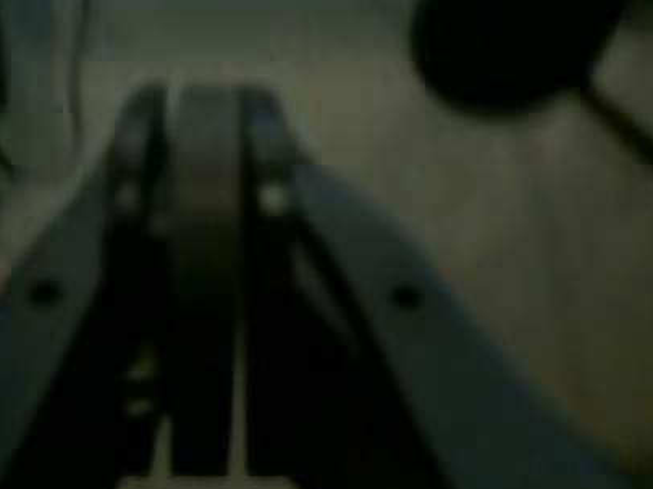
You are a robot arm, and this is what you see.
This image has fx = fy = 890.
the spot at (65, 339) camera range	7 centimetres.
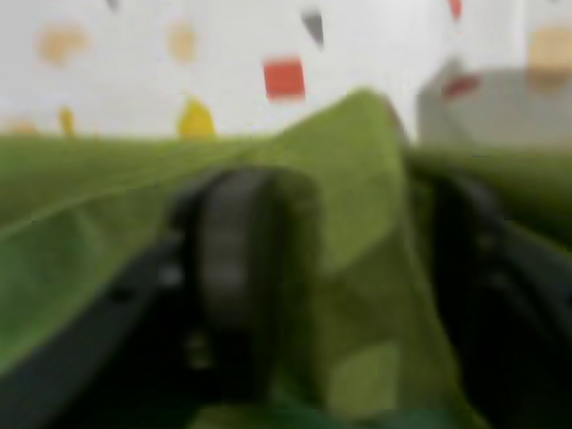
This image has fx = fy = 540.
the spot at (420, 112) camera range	11 centimetres.
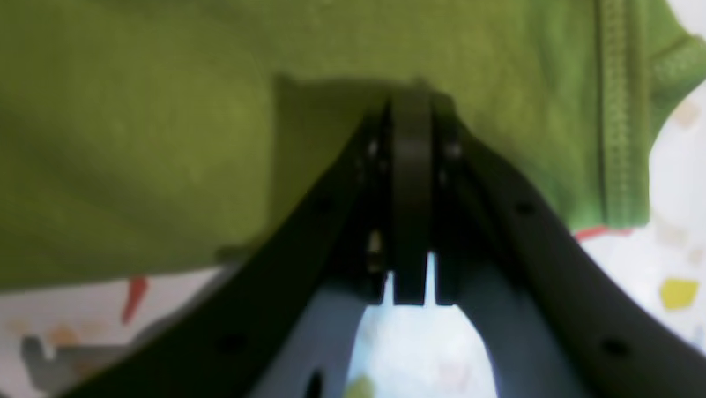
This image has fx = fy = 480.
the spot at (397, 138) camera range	9 centimetres.
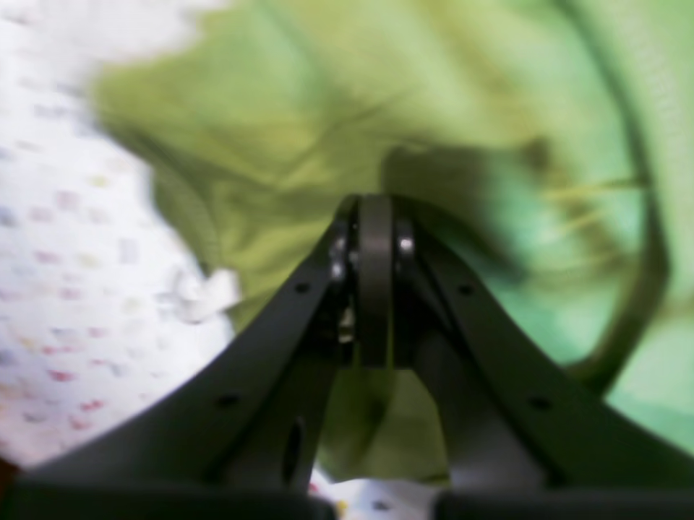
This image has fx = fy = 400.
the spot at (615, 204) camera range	11 centimetres.
